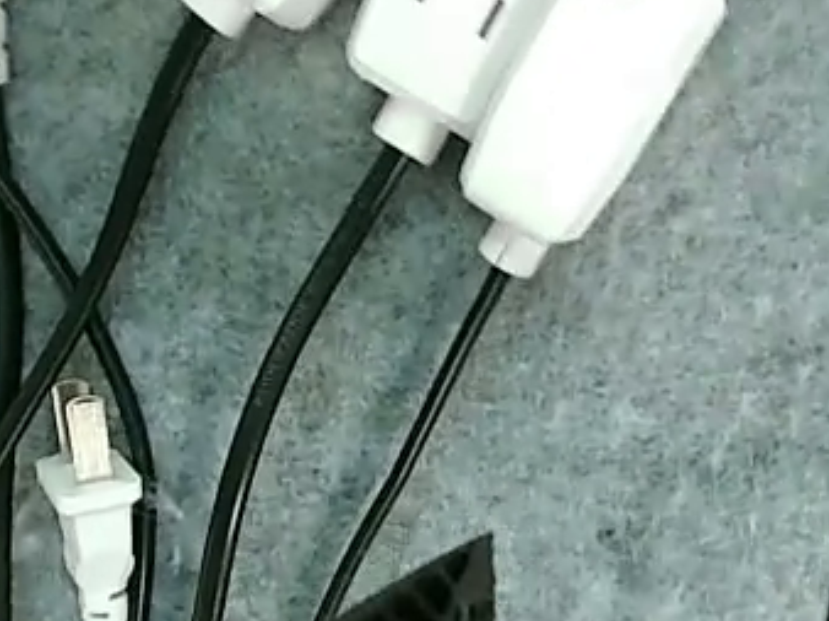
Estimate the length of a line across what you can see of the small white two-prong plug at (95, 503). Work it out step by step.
Actual span ~ 4.3 cm
Edges: (62, 381), (127, 615)
Span in pixels = sqrt((127 - 62)**2 + (615 - 381)**2) = 243 px
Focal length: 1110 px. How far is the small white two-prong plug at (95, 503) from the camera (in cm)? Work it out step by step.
Distance from the camera = focal length * actual span / span in pixels = 1110 * 4.3 / 243 = 19.6 cm
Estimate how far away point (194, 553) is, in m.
0.204
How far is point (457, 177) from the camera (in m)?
0.193
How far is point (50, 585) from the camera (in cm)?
20.7
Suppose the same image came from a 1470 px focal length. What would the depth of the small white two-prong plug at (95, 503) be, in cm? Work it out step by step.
Distance from the camera = focal length * actual span / span in pixels = 1470 * 4.3 / 243 = 26.0 cm
